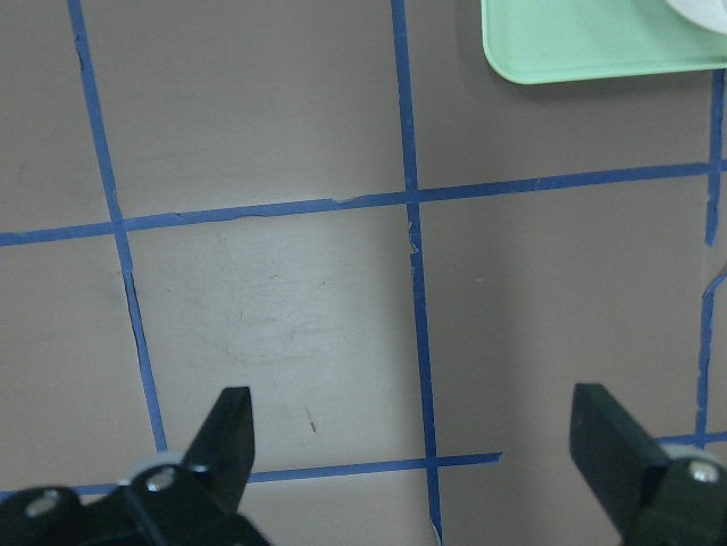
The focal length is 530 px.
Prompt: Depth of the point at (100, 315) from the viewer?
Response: ~44.6 cm

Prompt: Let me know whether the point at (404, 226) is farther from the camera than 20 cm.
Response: yes

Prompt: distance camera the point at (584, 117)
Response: ~41.1 cm

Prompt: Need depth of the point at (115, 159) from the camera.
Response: ~41.8 cm

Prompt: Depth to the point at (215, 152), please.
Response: ~41.7 cm

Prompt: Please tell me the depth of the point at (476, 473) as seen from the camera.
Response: ~47.8 cm

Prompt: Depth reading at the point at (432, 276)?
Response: ~43.8 cm

